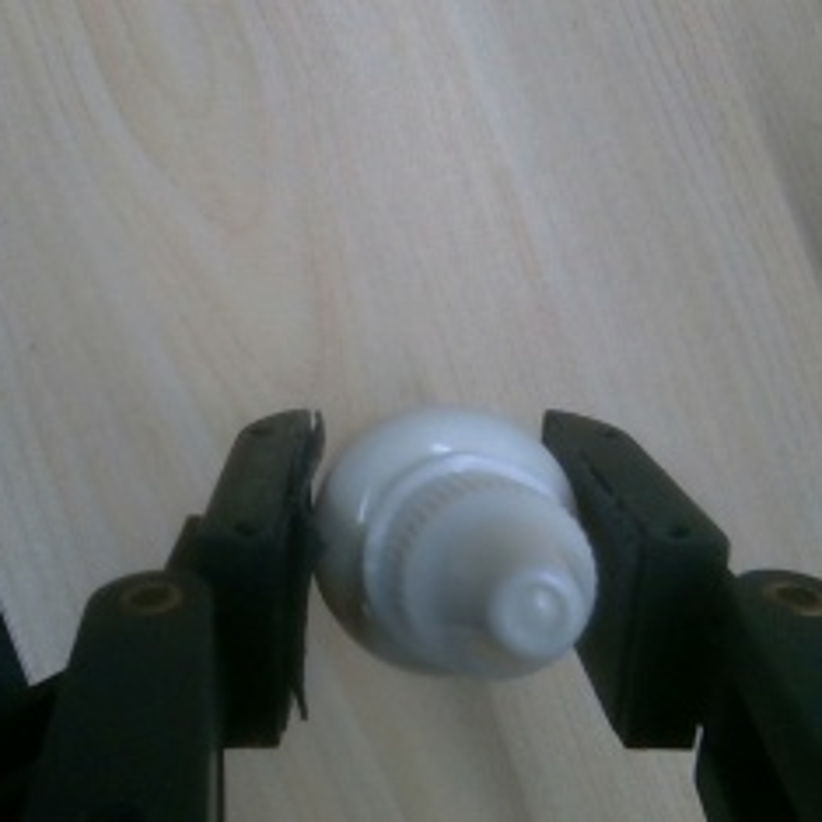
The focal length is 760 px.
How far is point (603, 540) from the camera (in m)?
0.08
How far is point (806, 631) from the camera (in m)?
0.06
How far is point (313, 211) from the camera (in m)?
0.13
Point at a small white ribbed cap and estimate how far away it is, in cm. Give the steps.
Location: (456, 540)
Endpoints: (364, 548), (595, 586)
Span in the image = √((595 − 364)² + (586 − 548)²) = 234 px
Physical span ≈ 2.3 cm
Distance = focal length × physical span ÷ span in the image = 760 × 2.3 ÷ 234 = 7.5 cm
